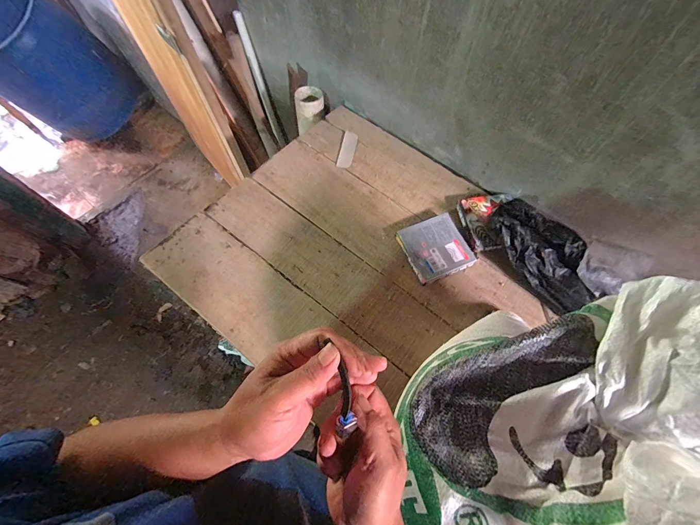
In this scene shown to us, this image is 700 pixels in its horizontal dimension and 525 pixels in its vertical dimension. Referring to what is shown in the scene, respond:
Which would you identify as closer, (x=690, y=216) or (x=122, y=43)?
(x=690, y=216)

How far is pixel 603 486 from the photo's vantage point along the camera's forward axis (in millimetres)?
313

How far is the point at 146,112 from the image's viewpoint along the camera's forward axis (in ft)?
6.842

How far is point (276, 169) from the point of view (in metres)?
0.825

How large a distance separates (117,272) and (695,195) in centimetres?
220.9

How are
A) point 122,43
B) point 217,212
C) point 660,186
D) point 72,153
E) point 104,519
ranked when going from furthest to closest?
point 72,153
point 122,43
point 217,212
point 660,186
point 104,519

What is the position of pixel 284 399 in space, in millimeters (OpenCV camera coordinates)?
(-51, 106, 243)

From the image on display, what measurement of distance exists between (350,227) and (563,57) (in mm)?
498

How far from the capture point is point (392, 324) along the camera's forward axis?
0.664 metres

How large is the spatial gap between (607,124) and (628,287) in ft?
1.163

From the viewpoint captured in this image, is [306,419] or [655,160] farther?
[655,160]

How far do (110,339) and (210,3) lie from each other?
141.2 cm

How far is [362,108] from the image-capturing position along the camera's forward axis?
0.916m

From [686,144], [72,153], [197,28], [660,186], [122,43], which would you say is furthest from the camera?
[72,153]

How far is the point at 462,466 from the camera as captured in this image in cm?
37.1

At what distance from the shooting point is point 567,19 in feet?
1.610

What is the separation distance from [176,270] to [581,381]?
0.731 metres

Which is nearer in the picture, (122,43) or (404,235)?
(404,235)

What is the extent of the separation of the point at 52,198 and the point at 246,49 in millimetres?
1695

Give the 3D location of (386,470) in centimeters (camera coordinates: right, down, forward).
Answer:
(3.1, 17.3, 26.2)

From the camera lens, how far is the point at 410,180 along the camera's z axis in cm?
83.6

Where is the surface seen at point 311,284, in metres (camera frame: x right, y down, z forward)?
(-0.086, 0.049, 0.695)

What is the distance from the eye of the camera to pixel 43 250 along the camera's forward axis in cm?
153.0
